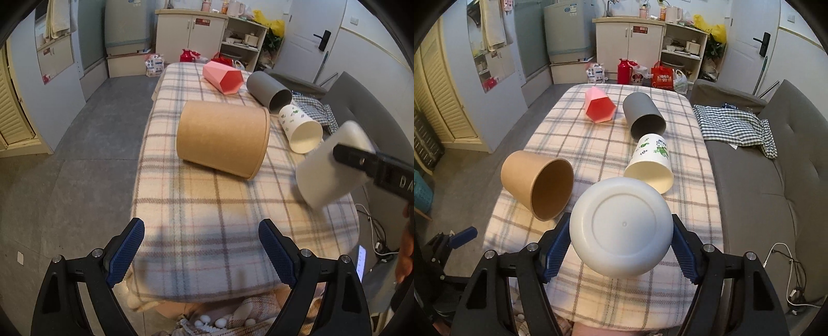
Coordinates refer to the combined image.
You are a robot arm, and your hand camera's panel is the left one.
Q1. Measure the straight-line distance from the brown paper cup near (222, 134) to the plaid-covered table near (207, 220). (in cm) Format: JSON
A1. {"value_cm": 8.9}

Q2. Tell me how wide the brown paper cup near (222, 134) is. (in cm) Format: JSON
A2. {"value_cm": 8.8}

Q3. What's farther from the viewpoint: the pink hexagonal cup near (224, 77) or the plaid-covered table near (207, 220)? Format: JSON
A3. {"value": "pink hexagonal cup"}

